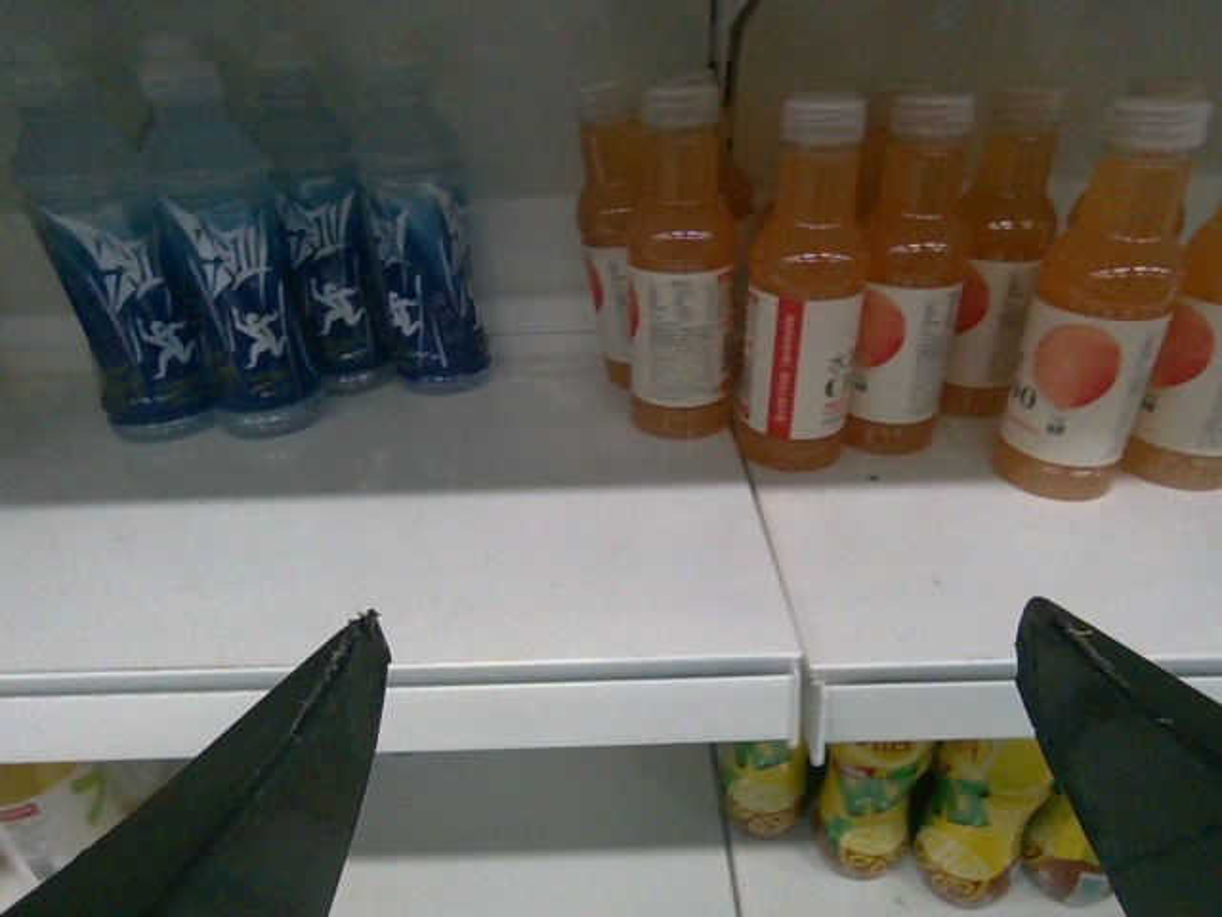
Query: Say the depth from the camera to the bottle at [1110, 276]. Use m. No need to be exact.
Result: 0.36 m
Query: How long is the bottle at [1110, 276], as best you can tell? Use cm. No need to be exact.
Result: 20 cm
